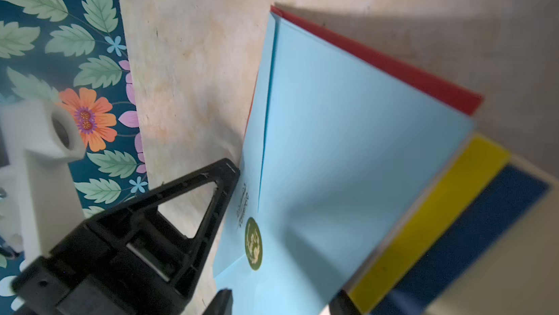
- In this photo, which edge of the round green seal at pixel x=253, y=244 faces toward the light-blue envelope at pixel x=342, y=132: left or right?
= right
- To keep the light-blue envelope at pixel x=342, y=132 from colliding with the round green seal at pixel x=253, y=244, which sideways direction in the image should it not be moved, right or left?
= left
- If a lamp at the camera lit two equally pale objects, which would get less light, the light-blue envelope at pixel x=342, y=132 or the round green seal at pixel x=253, y=244?
= the round green seal
